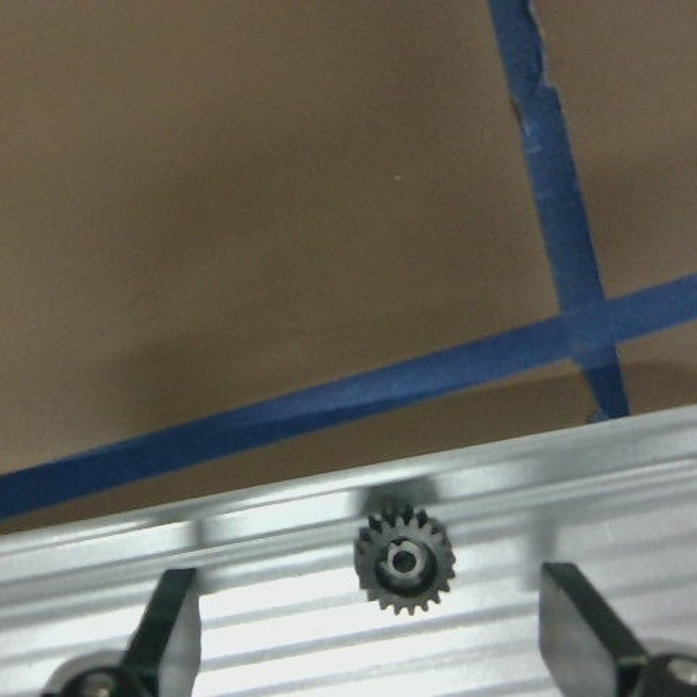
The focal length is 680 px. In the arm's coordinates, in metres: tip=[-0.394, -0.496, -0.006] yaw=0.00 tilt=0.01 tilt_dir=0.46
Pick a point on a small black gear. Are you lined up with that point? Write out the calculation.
Small black gear: at (405, 559)
Spot straight below the gripper: (366, 591)
Gap right in the image ≈ 0.007 m
Gap up in the image ≈ 0.014 m
Image right, in the arm's axes = (cos(yaw), sin(yaw)) = (cos(0.00), sin(0.00)) = (1.000, 0.000)
Image up, in the arm's axes = (-sin(yaw), cos(yaw)) = (0.000, 1.000)
Move = gap right × image right + gap up × image up = 0.007 × (1.000, 0.000) + 0.014 × (0.000, 1.000) = (0.007, 0.014) m
Target = tip + move = (-0.394, -0.496) + (0.007, 0.014) = (-0.387, -0.482) m
Length of the move = √(0.007² + 0.014²) = 0.016 m
Lined up (within 0.02 m)? 0.016 < 0.02, so yes
